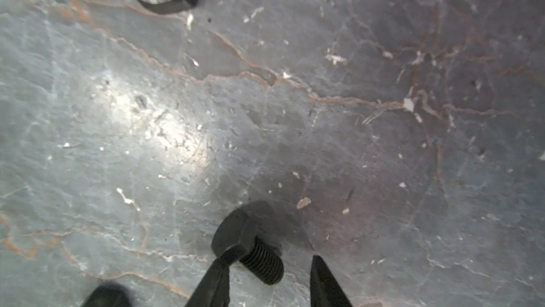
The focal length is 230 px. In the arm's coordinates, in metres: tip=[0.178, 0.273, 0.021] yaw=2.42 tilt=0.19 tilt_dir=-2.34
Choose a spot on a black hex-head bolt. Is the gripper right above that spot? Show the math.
Black hex-head bolt: pixel (269, 267)
Spot straight below the gripper: (266, 273)
Offset right in the image ≈ 0.001 m
Offset up in the image ≈ 0.002 m
Image right, in the arm's axes = (cos(yaw), sin(yaw)) = (cos(2.42), sin(2.42)) = (-0.751, 0.661)
Image up, in the arm's axes = (-sin(yaw), cos(yaw)) = (-0.661, -0.751)
Move = offset right × image right + offset up × image up = 0.001 × (-0.751, 0.661) + 0.002 × (-0.661, -0.751) = (-0.002, -0.001) m
Target = tip + move = (0.178, 0.273) + (-0.002, -0.001) = (0.176, 0.272) m
Distance to move = √((-0.002)² + (-0.001)²) = 0.002 m
Lined up (within 0.02 m)? 0.002 < 0.02, so yes
